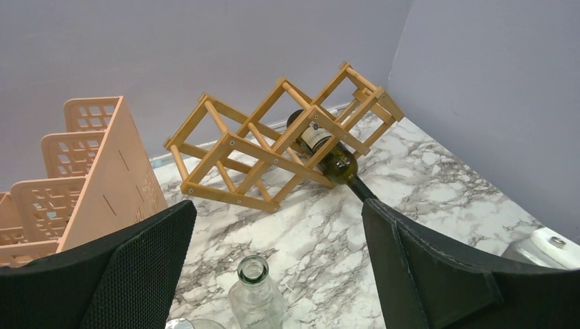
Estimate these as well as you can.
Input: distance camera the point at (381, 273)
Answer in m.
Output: 0.122
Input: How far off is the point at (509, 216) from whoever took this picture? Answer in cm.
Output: 66.4
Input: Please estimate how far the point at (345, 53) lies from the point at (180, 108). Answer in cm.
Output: 46.0
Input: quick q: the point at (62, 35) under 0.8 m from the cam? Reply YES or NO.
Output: YES
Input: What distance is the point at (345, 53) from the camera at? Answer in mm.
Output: 814
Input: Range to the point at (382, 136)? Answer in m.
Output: 0.837
